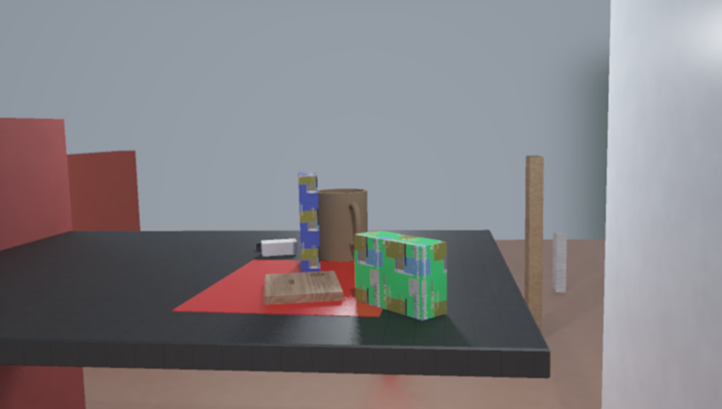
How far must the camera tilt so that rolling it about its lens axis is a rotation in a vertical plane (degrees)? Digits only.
7
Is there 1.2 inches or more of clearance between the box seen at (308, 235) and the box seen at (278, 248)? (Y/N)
Y
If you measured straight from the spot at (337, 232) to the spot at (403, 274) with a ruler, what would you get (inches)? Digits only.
12.4
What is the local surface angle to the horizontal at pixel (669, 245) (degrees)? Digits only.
90
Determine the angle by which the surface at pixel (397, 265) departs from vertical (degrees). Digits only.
0
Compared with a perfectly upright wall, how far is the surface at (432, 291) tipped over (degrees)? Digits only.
0
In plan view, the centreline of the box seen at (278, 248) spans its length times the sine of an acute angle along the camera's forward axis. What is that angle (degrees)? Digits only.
13
